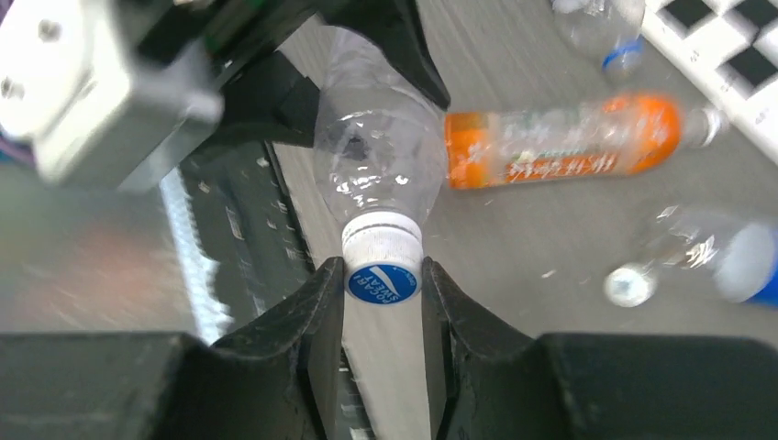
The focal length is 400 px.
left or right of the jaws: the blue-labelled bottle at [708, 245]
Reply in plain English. That's right.
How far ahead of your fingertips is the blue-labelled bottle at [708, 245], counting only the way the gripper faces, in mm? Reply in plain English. Around 73 millimetres to go.
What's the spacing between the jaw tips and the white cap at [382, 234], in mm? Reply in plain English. I'd put it at 16 millimetres.
